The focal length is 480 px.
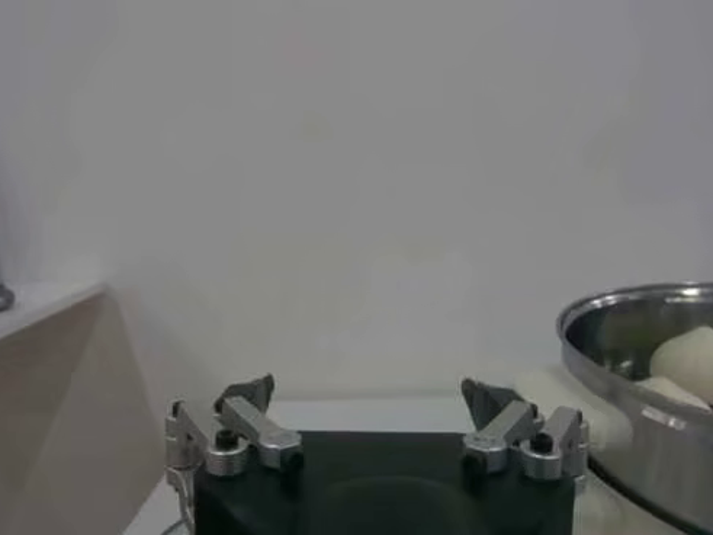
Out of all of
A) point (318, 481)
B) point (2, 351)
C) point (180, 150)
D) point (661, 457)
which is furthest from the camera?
point (2, 351)

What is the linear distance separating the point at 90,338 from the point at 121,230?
189 millimetres

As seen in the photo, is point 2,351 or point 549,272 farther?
point 2,351

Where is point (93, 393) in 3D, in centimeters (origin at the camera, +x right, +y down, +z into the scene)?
(-43.9, 20.9, 78.7)

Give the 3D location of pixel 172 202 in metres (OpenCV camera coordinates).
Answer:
(-0.279, -0.098, 0.719)

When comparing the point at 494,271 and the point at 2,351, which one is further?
the point at 2,351

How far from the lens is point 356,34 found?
0.658 m

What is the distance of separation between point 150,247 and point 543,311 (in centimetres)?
60.5

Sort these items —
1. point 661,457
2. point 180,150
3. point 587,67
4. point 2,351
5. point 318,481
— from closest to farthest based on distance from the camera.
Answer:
point 318,481, point 661,457, point 587,67, point 180,150, point 2,351

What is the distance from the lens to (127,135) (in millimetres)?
706

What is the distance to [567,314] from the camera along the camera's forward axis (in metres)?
0.398

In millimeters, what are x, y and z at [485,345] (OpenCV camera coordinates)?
(195, 117, 724)

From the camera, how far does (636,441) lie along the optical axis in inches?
10.54

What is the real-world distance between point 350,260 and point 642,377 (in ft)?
1.330

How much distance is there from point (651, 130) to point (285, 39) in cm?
52.1

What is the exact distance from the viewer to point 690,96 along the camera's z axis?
64.4 cm

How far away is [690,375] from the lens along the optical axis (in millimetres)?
385

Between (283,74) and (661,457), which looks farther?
(283,74)

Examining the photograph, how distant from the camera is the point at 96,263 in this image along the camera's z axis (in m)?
0.745

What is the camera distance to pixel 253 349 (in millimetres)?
750

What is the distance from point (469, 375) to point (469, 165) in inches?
12.43

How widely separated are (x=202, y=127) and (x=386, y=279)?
1.153ft

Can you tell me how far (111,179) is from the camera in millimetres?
720
